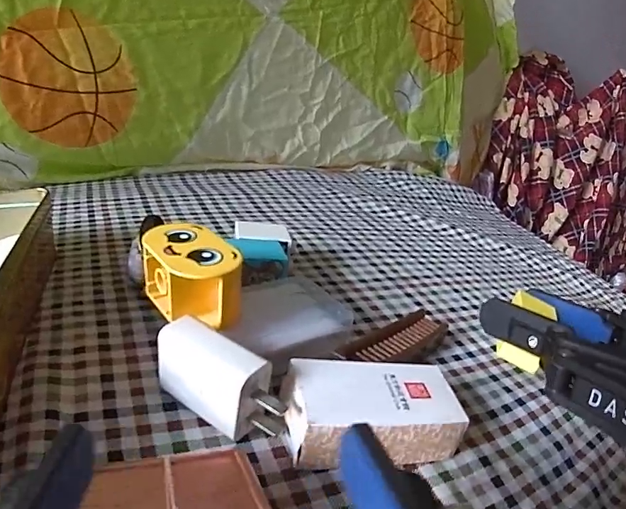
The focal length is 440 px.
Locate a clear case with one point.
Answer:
(292, 317)

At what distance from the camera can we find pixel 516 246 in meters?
0.499

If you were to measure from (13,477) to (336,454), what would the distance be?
131 millimetres

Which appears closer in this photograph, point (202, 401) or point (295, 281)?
point (202, 401)

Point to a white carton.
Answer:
(377, 412)

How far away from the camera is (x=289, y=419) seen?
6.75 inches

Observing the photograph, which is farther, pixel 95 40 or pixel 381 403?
pixel 95 40

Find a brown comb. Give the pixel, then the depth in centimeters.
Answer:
(398, 334), 24.9 centimeters

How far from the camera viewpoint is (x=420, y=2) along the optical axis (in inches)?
23.13

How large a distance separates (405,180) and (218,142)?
0.271m

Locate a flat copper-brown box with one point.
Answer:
(168, 508)

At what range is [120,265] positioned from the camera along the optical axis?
290mm

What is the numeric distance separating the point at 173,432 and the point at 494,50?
88.3 cm

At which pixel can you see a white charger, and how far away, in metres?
(210, 377), 0.162 metres

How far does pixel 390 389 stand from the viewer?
7.11 inches

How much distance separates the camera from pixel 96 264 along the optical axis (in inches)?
11.26

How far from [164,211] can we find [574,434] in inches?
15.05

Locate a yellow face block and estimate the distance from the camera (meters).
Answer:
[193,278], 0.182 meters

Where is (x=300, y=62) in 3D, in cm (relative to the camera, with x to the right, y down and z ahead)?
(-0.5, -24.6, 52.1)

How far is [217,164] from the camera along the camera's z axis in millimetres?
528

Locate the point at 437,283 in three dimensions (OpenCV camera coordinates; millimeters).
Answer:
(106, 21, 357)

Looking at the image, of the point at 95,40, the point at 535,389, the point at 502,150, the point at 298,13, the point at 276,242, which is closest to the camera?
the point at 535,389

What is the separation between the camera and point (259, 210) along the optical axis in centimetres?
43.4
